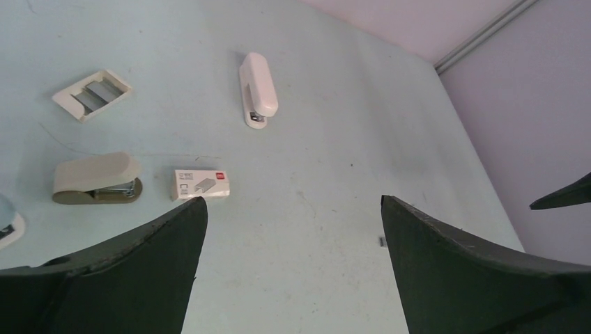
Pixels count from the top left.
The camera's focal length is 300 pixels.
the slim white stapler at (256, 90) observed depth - 374 mm
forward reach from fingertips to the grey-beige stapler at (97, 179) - 58 mm
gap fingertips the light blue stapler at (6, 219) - 188 mm
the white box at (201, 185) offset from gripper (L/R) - left: 94 mm
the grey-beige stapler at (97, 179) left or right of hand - left
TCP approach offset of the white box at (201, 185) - 97 mm
